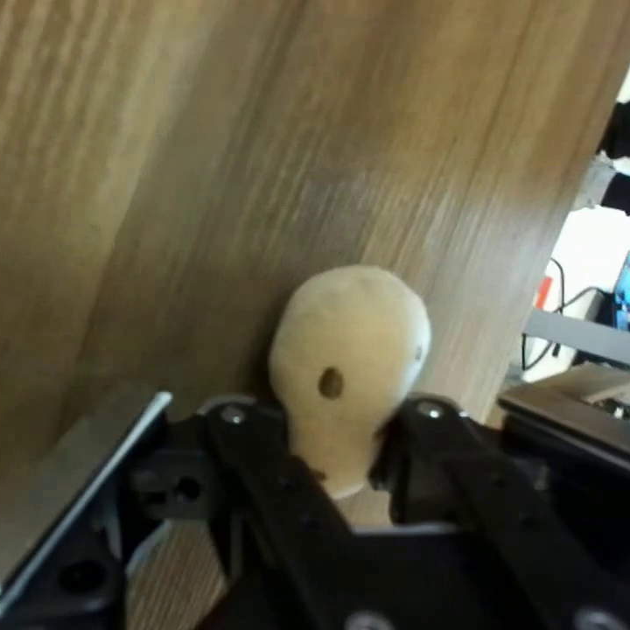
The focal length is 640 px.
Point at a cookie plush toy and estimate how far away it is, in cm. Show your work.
Position in the image: (352, 338)
Edges: (271, 344), (400, 403)
Size in the image = √((400 - 271)² + (403 - 344)²) = 142 px
True size ≈ 3.2 cm
Depth = focal length × true size / size in the image = 640 × 3.2 / 142 = 14.4 cm
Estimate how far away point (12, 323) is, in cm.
12.3
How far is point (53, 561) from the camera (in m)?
0.087
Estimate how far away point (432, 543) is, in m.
0.092
